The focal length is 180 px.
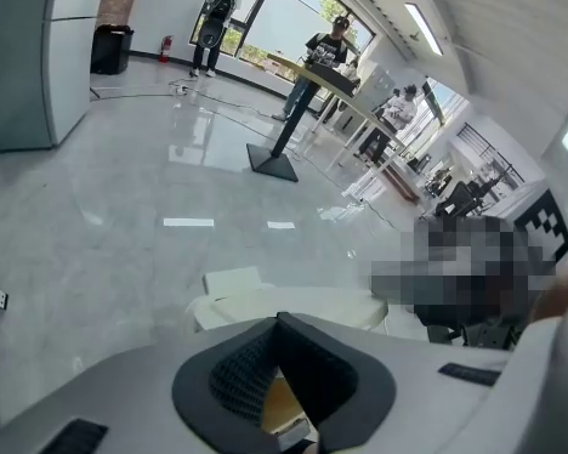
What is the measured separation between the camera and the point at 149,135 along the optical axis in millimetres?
949

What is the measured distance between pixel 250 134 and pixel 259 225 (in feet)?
3.561

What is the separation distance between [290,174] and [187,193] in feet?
2.691

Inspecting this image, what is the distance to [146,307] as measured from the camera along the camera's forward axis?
1.604ft

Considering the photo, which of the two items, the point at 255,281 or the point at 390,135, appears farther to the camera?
the point at 390,135

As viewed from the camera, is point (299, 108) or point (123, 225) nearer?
point (123, 225)

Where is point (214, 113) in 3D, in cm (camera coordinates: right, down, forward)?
(-66.6, -110.5, 153.9)

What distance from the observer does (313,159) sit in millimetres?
1939

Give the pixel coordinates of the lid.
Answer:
(299, 308)

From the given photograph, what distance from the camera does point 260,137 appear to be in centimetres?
163.8

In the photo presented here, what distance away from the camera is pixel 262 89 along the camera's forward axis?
126.21 inches

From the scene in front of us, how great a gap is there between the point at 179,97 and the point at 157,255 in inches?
67.89

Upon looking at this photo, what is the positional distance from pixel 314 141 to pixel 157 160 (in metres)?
2.114

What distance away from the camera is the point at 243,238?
0.862m

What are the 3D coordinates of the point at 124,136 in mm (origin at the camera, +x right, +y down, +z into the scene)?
(-974, -561, 831)

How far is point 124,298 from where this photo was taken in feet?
1.524

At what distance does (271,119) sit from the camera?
2155mm

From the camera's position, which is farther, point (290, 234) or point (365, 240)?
point (365, 240)
